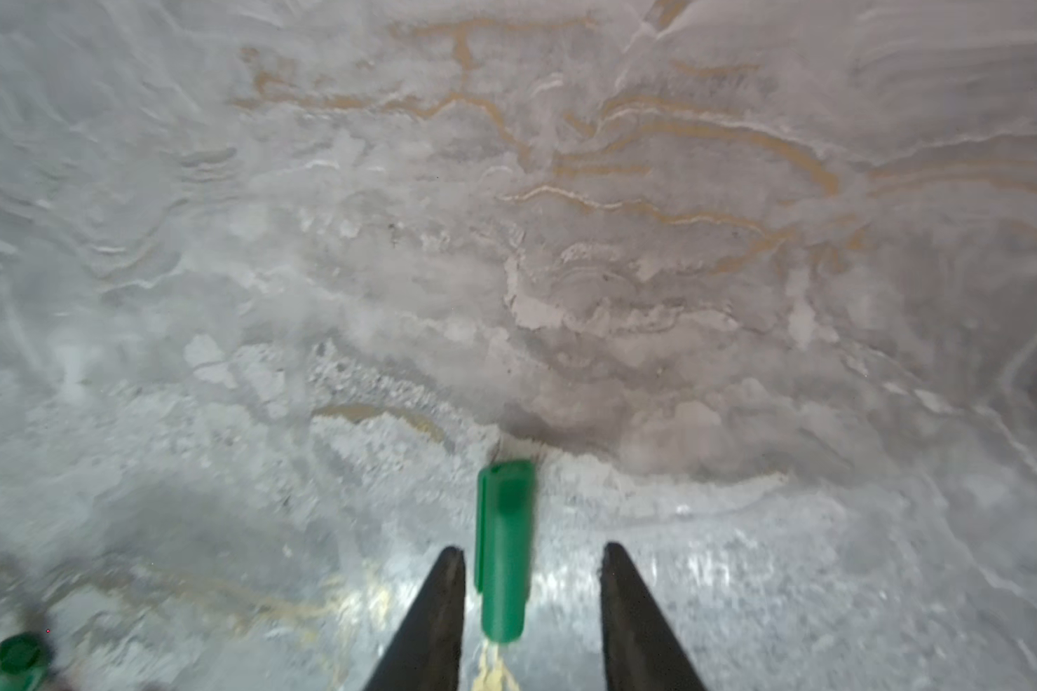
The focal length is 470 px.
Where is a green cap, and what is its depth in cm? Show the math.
Location: (506, 546)
Opposite edges: (499, 645), (507, 461)
Span in the image = sqrt((507 - 499)**2 + (645 - 461)**2) = 184 px
Real span ~ 4.3 cm
Depth = focal length * real span / span in the image = 470 * 4.3 / 184 = 11.0 cm
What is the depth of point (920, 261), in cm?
10.0
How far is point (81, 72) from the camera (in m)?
0.126
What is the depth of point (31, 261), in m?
0.136
